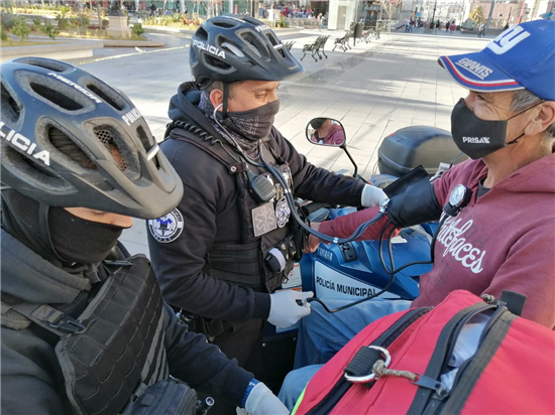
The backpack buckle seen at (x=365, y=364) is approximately 4.3 cm in width.
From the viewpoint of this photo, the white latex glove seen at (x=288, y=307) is 120.6 cm away.
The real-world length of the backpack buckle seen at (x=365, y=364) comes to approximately 6.9 cm.
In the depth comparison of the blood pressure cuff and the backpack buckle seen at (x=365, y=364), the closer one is the backpack buckle.
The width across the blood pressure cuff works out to 14.6 cm.
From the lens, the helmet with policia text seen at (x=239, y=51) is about 115.0 cm away.
